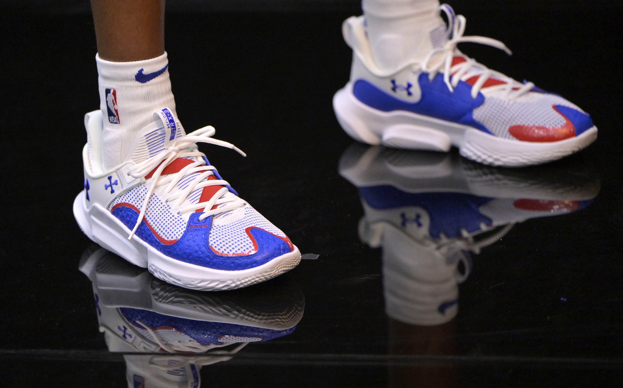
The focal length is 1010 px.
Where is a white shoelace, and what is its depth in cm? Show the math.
Position in the image: (195, 184)
Endpoints: (129, 174), (245, 156)
Apparent span = sqrt((245 - 129)**2 + (174 - 156)**2) = 117 px
Real span ~ 11.7 cm
Depth = focal length * real span / apparent span = 1010 * 11.7 / 117 = 101.0 cm
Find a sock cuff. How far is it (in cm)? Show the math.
Position in the image: (132, 69)
Endpoints: (97, 71), (167, 67)
Apparent span = sqrt((167 - 97)**2 + (71 - 67)**2) = 70 px
Real span ~ 6.9 cm
Depth = focal length * real span / apparent span = 1010 * 6.9 / 70 = 99.6 cm
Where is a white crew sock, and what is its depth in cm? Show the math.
Position in the image: (130, 102)
Endpoints: (104, 169), (147, 60)
Apparent span = sqrt((147 - 104)**2 + (169 - 60)**2) = 117 px
Real span ~ 11.7 cm
Depth = focal length * real span / apparent span = 1010 * 11.7 / 117 = 101.0 cm
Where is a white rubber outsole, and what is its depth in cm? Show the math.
Position in the image: (445, 135)
Endpoints: (335, 114), (585, 146)
Apparent span = sqrt((585 - 335)**2 + (146 - 114)**2) = 252 px
Real span ~ 32.5 cm
Depth = focal length * real span / apparent span = 1010 * 32.5 / 252 = 130.3 cm
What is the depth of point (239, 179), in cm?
123.9
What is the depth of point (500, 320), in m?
0.938
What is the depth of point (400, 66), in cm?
128.5
